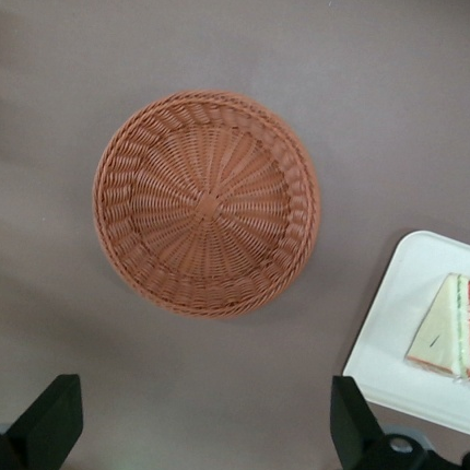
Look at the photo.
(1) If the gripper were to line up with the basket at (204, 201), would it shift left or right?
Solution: Pretty sure it's left.
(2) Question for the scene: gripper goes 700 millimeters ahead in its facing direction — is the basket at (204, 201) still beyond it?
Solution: nope
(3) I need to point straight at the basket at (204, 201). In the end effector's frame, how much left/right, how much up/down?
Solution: You'd move 35 millimeters to the left and 43 millimeters up.
